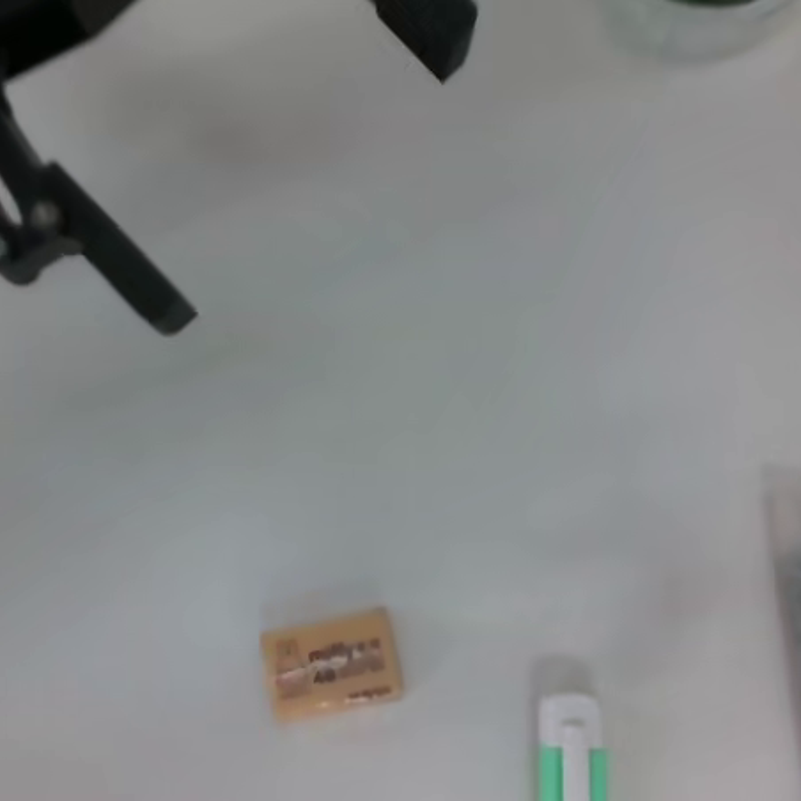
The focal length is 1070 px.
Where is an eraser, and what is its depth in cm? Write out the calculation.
Position in the image: (332, 665)
Endpoints: (266, 679), (396, 652)
Span in pixels = √((396 - 266)² + (679 - 652)²) = 133 px
Real span ≈ 3.2 cm
Depth = focal length · real span / span in pixels = 1070 · 3.2 / 133 = 25.7 cm
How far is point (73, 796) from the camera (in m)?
0.27
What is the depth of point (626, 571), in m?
0.27
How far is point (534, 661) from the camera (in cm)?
26.4
